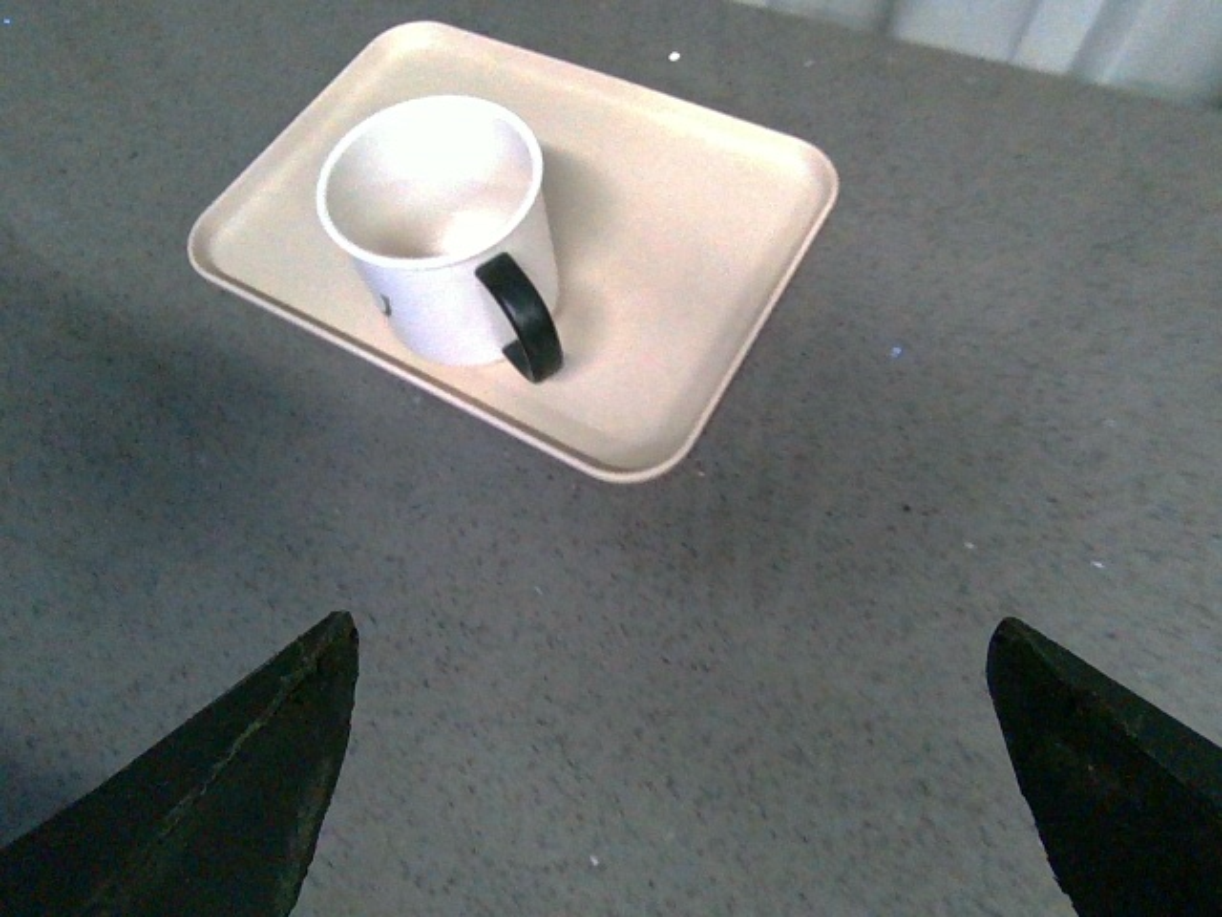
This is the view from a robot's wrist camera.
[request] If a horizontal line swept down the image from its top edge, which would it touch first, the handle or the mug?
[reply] the mug
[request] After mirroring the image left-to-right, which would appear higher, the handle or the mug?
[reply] the mug
